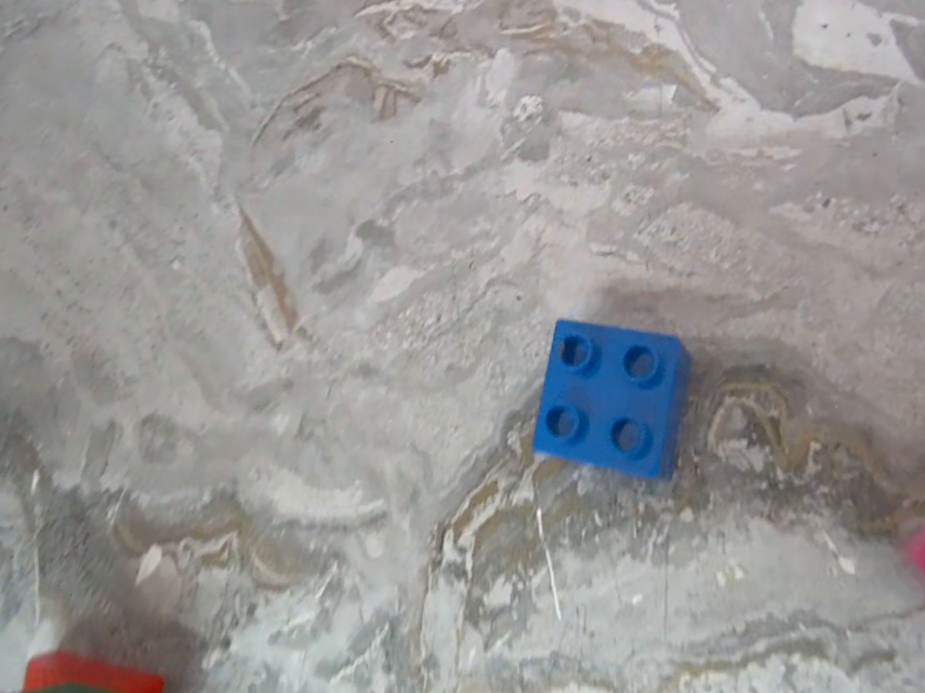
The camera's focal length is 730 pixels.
**Is the blue lego brick at x=618, y=372's width under 5cm? Write 1 for yes and 0 for no.**
1

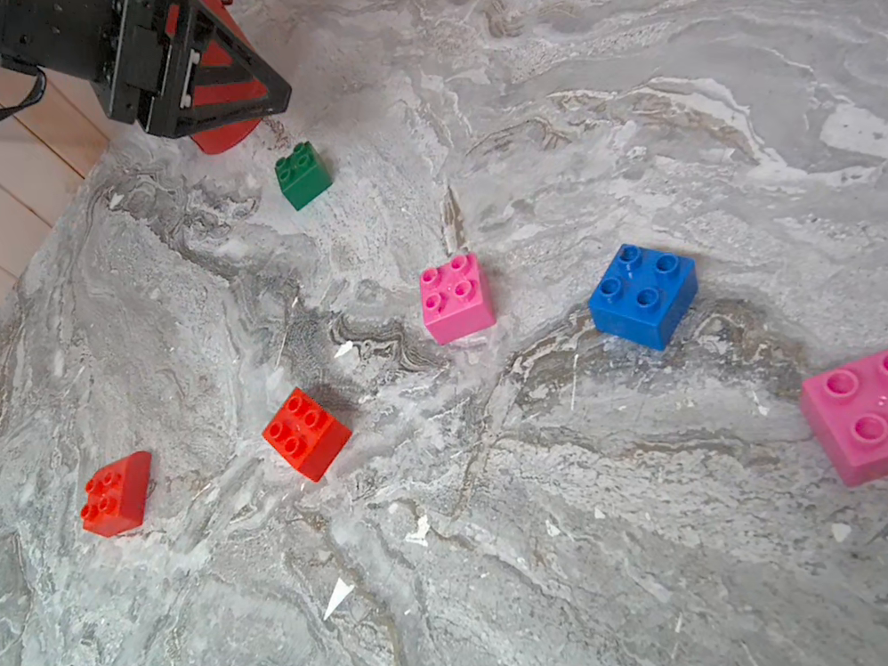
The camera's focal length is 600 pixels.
**Is the blue brick at x=645, y=292's width under 6.7cm? Write 1 for yes and 0 for no.**
1

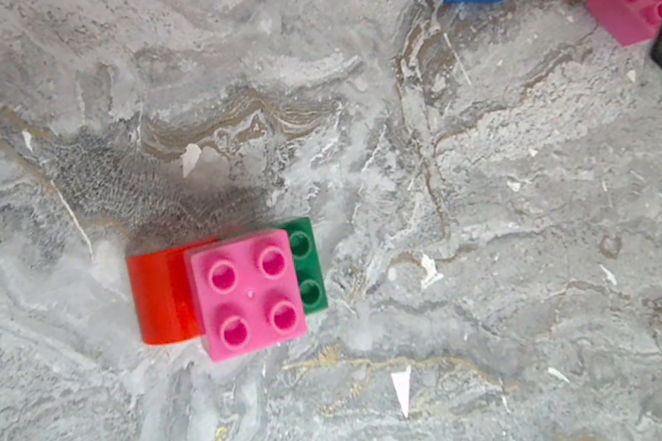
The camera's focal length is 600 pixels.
**Is the pink brick at x=241, y=273's width under 1cm? Write 1 for yes and 0 for no.**
0

